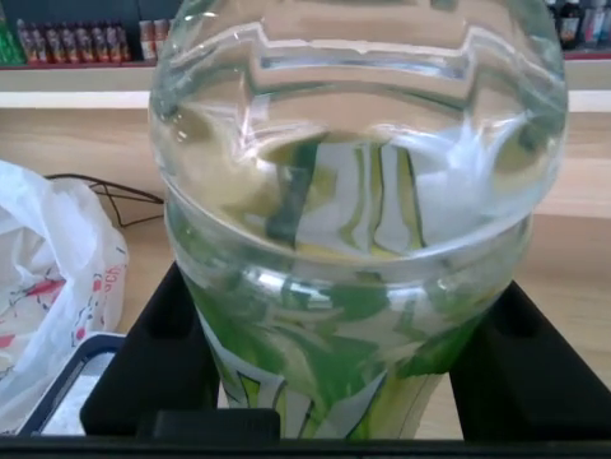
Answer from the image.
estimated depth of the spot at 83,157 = 24.8 inches
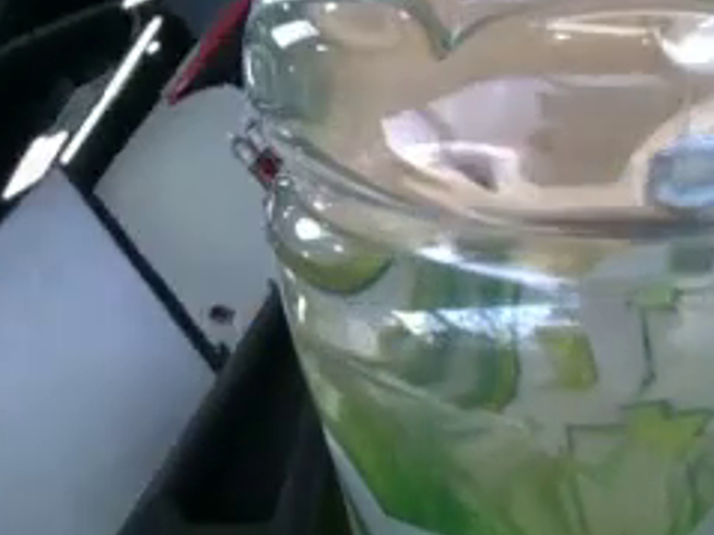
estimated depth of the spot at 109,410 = 30.3 inches
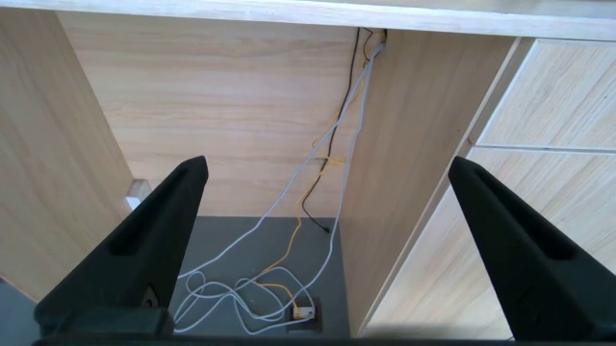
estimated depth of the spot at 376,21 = 10.2 inches
